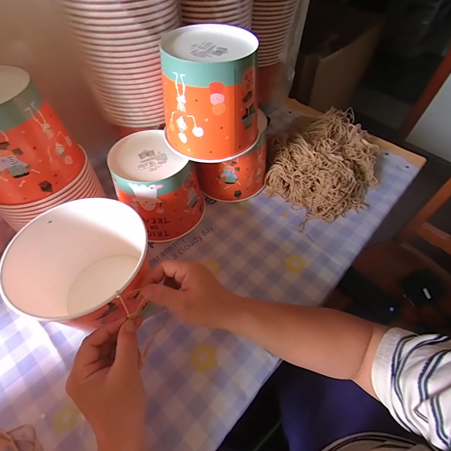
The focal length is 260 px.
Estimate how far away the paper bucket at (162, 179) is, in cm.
47.2
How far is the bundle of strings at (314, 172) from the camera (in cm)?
57.9
